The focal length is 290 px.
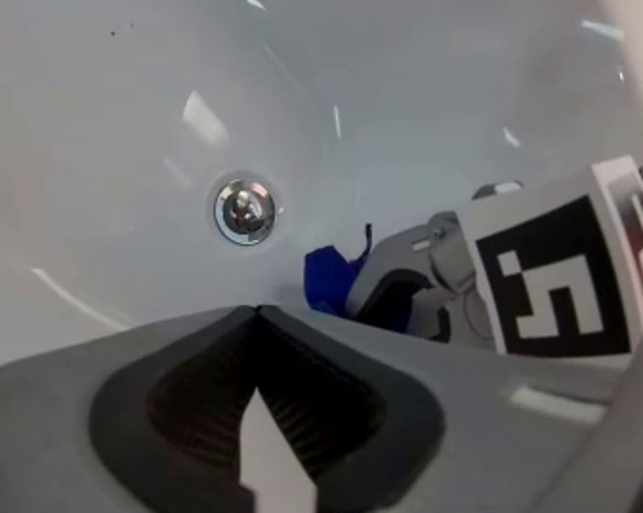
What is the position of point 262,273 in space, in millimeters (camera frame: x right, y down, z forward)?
(-74, 23, 371)

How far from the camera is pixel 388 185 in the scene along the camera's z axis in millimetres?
370

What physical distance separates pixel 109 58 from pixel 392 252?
0.367 metres

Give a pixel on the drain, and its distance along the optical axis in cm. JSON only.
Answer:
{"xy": [243, 210], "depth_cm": 34.2}

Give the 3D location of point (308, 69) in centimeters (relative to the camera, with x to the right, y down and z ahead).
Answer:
(-0.9, -23.3, 31.5)

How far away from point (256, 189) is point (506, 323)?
11.55 inches

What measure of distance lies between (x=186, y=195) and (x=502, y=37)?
40.3 cm

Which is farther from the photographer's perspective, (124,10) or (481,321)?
(124,10)

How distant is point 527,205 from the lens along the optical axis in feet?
0.342

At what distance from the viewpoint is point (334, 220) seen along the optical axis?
383mm

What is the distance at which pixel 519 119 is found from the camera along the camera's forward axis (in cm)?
28.5

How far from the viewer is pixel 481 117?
29.9 centimetres

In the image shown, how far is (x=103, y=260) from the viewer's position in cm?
28.6

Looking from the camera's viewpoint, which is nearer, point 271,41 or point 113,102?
point 113,102

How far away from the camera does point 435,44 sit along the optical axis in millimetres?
267

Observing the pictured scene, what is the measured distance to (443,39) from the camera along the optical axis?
26.0cm

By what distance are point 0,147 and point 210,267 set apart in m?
0.296
